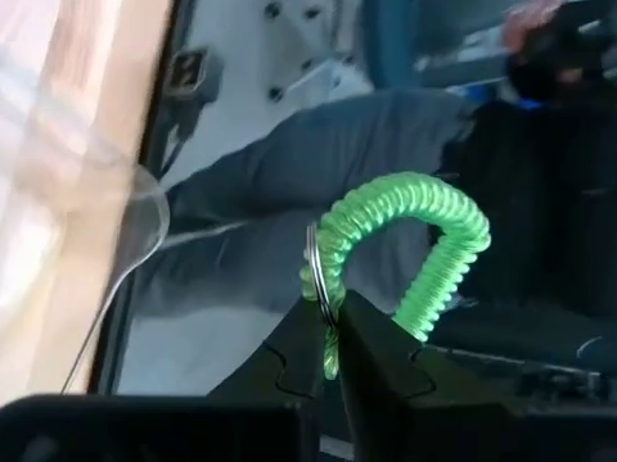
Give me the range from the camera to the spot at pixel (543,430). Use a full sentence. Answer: The camera is separated from the spot at pixel (543,430) by 0.036 meters.
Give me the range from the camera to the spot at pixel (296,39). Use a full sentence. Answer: The camera is separated from the spot at pixel (296,39) by 2.215 meters.
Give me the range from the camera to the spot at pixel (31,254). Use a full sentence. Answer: The camera is separated from the spot at pixel (31,254) by 0.291 meters.
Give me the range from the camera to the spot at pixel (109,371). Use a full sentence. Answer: The camera is separated from the spot at pixel (109,371) by 0.344 meters.
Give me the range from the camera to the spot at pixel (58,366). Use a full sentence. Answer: The camera is separated from the spot at pixel (58,366) by 0.309 meters.
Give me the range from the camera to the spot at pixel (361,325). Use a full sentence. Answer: The camera is separated from the spot at pixel (361,325) by 0.082 meters.
